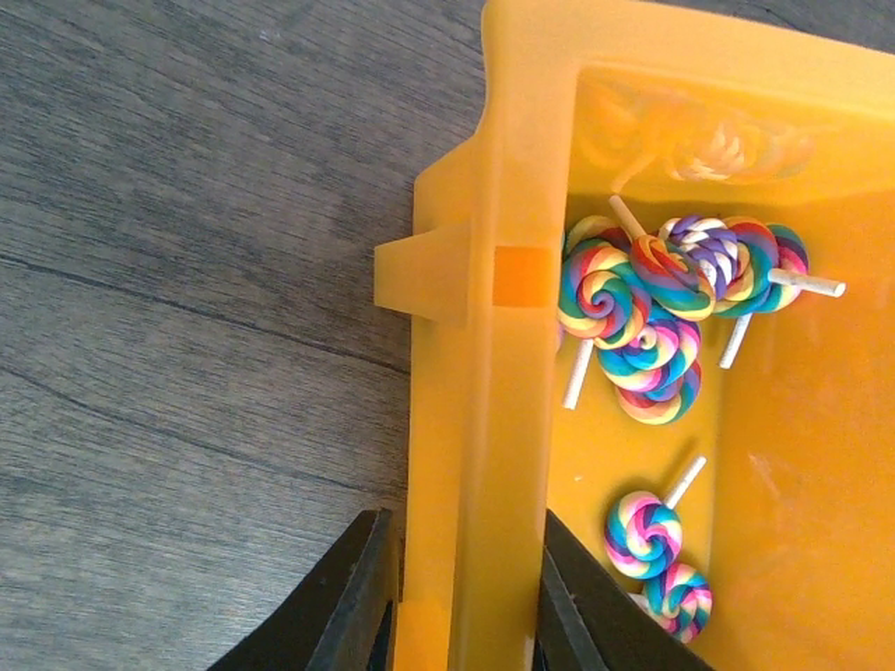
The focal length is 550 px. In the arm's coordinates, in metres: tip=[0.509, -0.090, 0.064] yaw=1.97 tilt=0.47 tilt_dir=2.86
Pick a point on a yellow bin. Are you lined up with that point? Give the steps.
Yellow bin: pixel (681, 111)
Where the gripper would land: (456, 539)
Offset right in the picture ≈ 0.034 m
Offset up in the picture ≈ 0.070 m
Picture right, in the arm's axes = (cos(yaw), sin(yaw)) = (cos(1.97), sin(1.97)) = (-0.389, 0.921)
Picture up, in the arm's axes = (-sin(yaw), cos(yaw)) = (-0.921, -0.389)
Move = offset right · picture right + offset up · picture up = 0.034 · (-0.389, 0.921) + 0.070 · (-0.921, -0.389) = (-0.078, 0.004) m
New position = tip + move = (0.509, -0.090) + (-0.078, 0.004) = (0.431, -0.086) m
Distance to move = √((-0.078)² + 0.004²) = 0.078 m
Lined up (within 0.02 m)? 0.078 ≥ 0.02, so no
